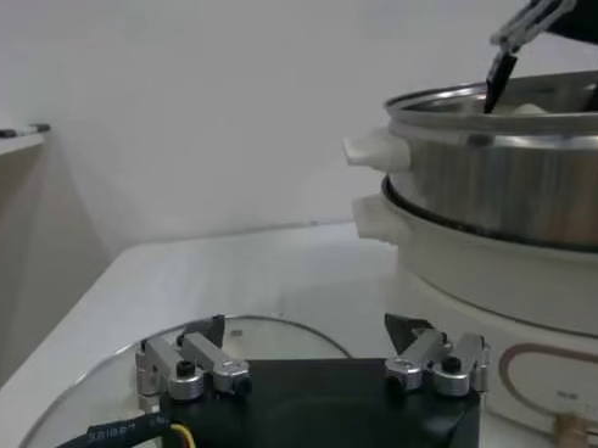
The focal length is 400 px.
Which is at less depth: the surface at <401, 180> or the steamer at <526, 183>?
[a] the surface at <401, 180>
[b] the steamer at <526, 183>

[b] the steamer at <526, 183>

Which is at less depth: the surface at <66, 273> or the surface at <367, 213>?
[a] the surface at <66, 273>
[b] the surface at <367, 213>

[b] the surface at <367, 213>

Which is at less depth: the surface at <441, 315> or the surface at <118, 82>?
[a] the surface at <118, 82>
[b] the surface at <441, 315>

[b] the surface at <441, 315>

i need the depth for the surface at <553, 65>
[a] 32.2cm
[b] 61.3cm
[c] 8.9cm
[d] 16.9cm

[b] 61.3cm

How far does the surface at <66, 199> lie from the point of view of this shot?
[a] 67.8cm
[b] 32.3cm
[c] 7.4cm
[d] 15.4cm

[a] 67.8cm

